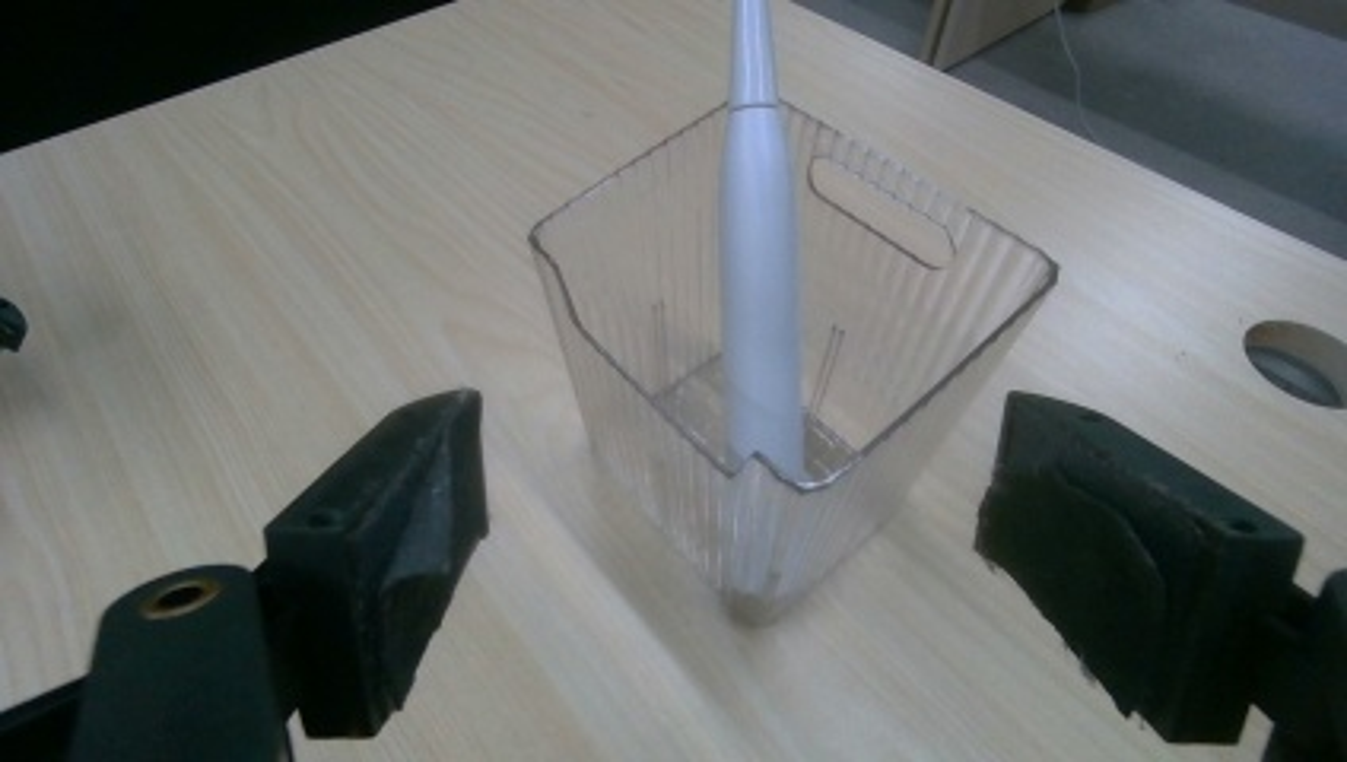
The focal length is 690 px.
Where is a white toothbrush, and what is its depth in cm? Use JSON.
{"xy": [760, 287], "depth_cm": 20.0}
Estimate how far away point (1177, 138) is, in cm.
123.3
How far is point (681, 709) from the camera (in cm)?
21.2
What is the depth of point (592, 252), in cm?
20.8
